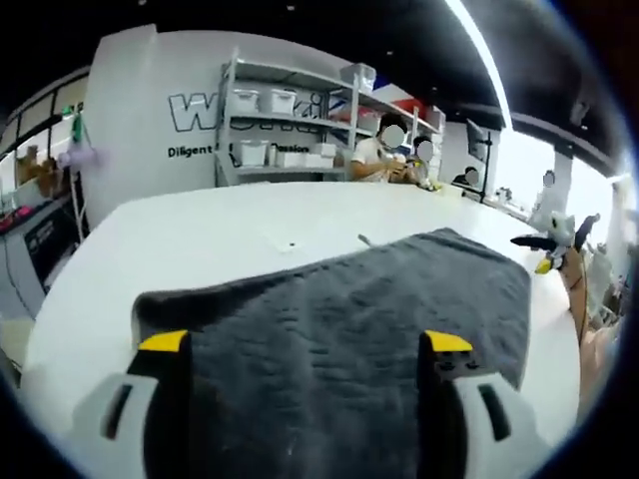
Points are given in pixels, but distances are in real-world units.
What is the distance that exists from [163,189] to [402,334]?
2498 millimetres

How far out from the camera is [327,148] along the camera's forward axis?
7.581 feet

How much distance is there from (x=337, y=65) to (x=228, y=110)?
7.117ft

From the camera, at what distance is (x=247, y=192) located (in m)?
0.720

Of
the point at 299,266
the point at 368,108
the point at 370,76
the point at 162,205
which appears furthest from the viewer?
the point at 368,108

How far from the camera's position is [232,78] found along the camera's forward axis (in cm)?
134.7

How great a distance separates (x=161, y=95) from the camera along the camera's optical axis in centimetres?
138.0

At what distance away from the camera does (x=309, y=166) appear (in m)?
2.238

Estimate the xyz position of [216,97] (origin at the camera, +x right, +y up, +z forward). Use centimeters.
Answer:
(-109.7, 160.9, 178.5)

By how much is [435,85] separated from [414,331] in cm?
492.2

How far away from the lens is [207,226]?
1.365 ft

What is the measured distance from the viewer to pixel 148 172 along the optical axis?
1.647m

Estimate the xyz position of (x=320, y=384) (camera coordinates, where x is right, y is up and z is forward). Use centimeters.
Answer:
(0.6, -11.2, 13.4)

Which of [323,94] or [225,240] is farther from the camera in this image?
[323,94]

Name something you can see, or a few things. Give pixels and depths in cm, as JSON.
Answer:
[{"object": "dark grey towel", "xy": [338, 318], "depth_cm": 20.3}, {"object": "white table", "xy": [211, 235], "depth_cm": 37.7}]

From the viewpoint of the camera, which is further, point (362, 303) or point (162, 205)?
point (162, 205)

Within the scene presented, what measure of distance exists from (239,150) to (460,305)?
218.7 cm

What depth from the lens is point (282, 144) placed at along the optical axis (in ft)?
8.265
